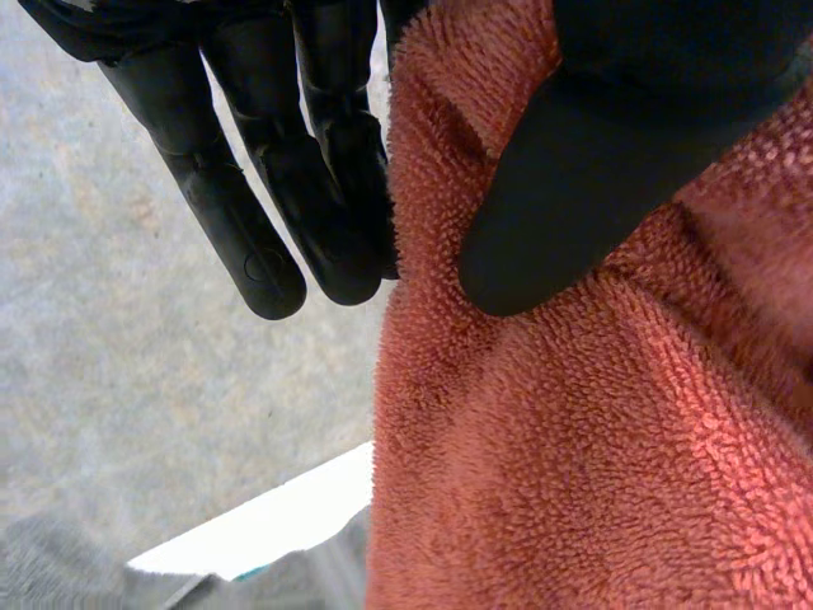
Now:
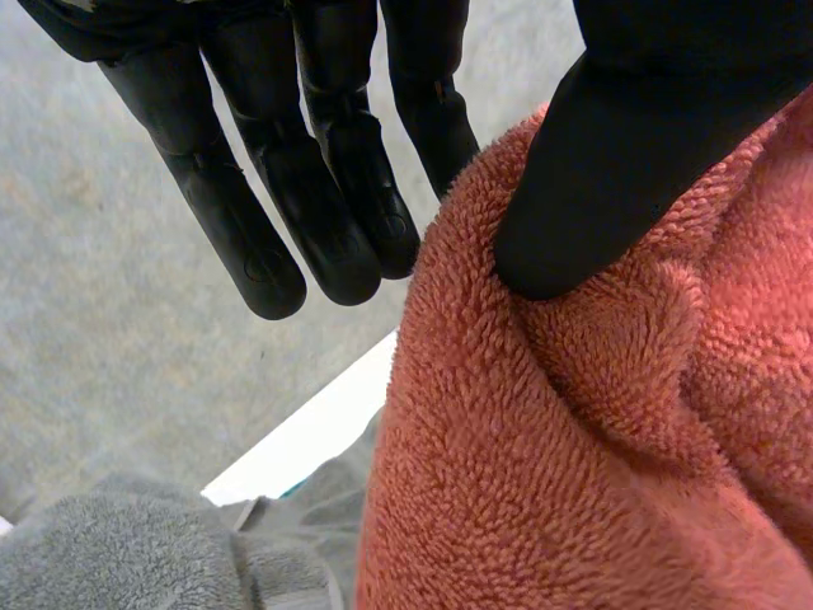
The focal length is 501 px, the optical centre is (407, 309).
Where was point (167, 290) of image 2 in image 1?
[194, 327]
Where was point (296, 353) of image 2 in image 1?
[304, 421]
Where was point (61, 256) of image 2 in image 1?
[107, 272]
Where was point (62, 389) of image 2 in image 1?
[66, 400]
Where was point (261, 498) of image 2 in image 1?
[210, 576]
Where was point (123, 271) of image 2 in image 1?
[159, 299]
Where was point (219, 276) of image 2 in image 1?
[248, 325]
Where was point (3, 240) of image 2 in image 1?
[60, 246]
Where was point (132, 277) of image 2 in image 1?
[166, 307]
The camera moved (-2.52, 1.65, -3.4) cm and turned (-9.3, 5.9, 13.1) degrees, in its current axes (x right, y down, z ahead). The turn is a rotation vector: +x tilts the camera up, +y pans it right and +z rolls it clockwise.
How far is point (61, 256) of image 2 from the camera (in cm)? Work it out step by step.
In image 1: (107, 272)
Lens distortion: small
Without the rotation = (107, 272) rotated by (9.3, -5.9, -13.1) degrees = (17, 266)
Shift in x = 17 - 61 = -44 px
Pixels from centre = 17 - 407 = -390 px
Depth = (focal length · move right - pixels from centre · move ahead) / shift = (501 · (-2.52) - (-390) · (-3.4)) / (-44) = (-1262.52 - 1326) / (-44) = -2588.52 / (-44) = 58.8 cm
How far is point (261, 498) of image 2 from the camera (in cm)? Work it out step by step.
In image 1: (210, 576)
Lens distortion: small
Without the rotation = (210, 576) rotated by (9.3, -5.9, -13.1) degrees = (222, 528)
Shift in x = 222 - 261 = -39 px
Pixels from centre = 222 - 407 = -185 px
Depth = (focal length · move right - pixels from centre · move ahead) / shift = (501 · (-2.52) - (-185) · (-3.4)) / (-39) = (-1262.52 - 629) / (-39) = -1891.52 / (-39) = 48.5 cm
